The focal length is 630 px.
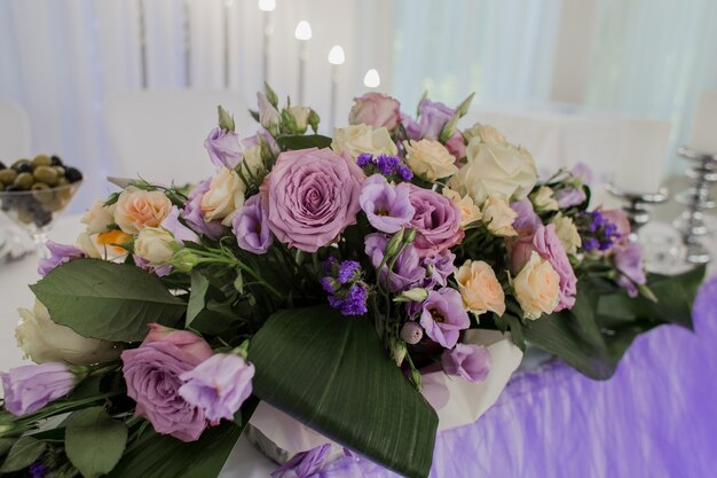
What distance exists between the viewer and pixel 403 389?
0.46 m

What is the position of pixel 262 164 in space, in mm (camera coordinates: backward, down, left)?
(-529, -62, 80)

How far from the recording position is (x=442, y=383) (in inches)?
20.8

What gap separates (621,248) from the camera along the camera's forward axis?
76 cm

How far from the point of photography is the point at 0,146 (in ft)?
5.10

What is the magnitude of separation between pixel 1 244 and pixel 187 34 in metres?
1.74

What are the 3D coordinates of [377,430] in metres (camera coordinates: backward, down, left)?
(-0.42, 0.13, -0.01)

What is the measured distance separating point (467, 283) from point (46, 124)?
2.32 metres

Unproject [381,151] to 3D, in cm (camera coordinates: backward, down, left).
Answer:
(-54, -7, -2)

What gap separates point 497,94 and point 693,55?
3.85ft

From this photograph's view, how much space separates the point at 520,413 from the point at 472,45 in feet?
10.2

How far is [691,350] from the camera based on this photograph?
940 millimetres

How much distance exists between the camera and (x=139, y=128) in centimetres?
169

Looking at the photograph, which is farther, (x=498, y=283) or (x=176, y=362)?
(x=498, y=283)

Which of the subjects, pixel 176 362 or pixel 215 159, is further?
pixel 215 159

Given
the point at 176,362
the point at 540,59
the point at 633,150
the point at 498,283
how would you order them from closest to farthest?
the point at 176,362 < the point at 498,283 < the point at 633,150 < the point at 540,59

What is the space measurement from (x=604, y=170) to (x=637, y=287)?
2.10m

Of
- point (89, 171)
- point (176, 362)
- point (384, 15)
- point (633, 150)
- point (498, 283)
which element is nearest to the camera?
point (176, 362)

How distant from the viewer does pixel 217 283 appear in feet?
1.73

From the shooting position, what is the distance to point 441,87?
3.56 m

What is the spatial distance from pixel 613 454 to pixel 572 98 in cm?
346

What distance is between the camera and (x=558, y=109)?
2850 mm

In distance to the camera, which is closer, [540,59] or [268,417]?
[268,417]
